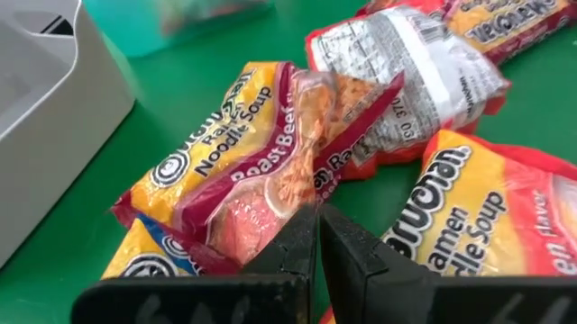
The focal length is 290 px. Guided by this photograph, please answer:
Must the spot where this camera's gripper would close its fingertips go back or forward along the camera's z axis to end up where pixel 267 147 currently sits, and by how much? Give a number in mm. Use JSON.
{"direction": "forward", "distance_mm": 48}

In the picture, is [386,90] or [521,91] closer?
[386,90]

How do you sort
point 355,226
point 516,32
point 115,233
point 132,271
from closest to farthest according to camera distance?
point 355,226 < point 132,271 < point 115,233 < point 516,32

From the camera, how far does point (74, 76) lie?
18.8cm

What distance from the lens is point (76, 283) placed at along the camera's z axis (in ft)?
0.532

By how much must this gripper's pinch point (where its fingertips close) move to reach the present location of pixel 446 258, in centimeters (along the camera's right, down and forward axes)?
(4.9, 1.7, 0.0)

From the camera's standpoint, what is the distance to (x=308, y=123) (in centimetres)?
15.2

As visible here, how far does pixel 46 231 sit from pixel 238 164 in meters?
0.141

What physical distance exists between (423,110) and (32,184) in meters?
0.233

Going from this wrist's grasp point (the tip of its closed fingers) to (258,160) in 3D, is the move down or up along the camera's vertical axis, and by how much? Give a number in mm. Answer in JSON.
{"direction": "up", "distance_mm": 21}

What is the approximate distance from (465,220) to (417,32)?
0.366 ft

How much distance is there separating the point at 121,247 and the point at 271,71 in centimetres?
12.5

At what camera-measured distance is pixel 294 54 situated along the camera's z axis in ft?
0.861

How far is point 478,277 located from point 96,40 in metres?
0.249

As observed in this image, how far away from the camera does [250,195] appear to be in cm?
13.7

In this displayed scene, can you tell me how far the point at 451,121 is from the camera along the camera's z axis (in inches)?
6.09

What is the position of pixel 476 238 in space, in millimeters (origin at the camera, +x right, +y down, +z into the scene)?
(72, 29, 112)

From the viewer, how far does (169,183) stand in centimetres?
15.0

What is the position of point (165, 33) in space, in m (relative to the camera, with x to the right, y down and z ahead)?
(-0.125, -0.131, 0.289)

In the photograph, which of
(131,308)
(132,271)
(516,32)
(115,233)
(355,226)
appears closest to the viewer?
(131,308)

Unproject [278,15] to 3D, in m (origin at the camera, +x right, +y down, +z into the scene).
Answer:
(-0.014, -0.158, 0.307)

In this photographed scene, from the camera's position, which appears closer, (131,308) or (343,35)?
(131,308)

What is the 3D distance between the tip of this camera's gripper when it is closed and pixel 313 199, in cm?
2.4

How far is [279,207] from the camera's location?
0.128 m

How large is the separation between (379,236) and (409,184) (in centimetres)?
3.9

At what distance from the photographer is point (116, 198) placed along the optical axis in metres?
0.194
